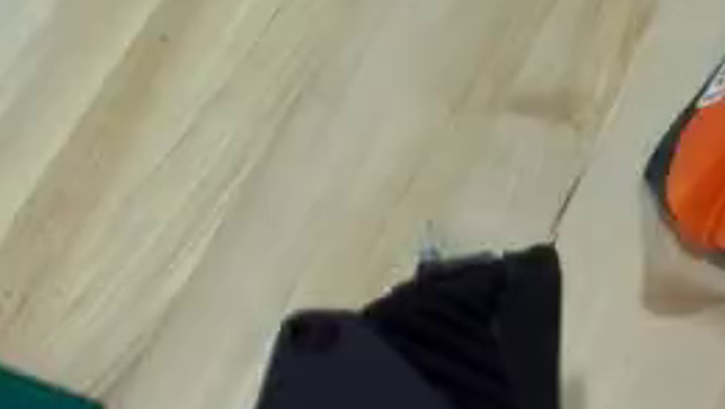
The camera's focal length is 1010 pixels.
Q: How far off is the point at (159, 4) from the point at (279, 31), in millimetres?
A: approximately 65 millimeters
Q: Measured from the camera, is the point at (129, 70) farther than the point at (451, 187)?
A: yes
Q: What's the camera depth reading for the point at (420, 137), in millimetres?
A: approximately 458 millimeters
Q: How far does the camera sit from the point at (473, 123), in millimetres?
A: approximately 454 millimeters
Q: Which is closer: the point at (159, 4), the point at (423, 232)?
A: the point at (423, 232)
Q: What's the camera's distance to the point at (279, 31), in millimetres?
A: approximately 499 millimeters
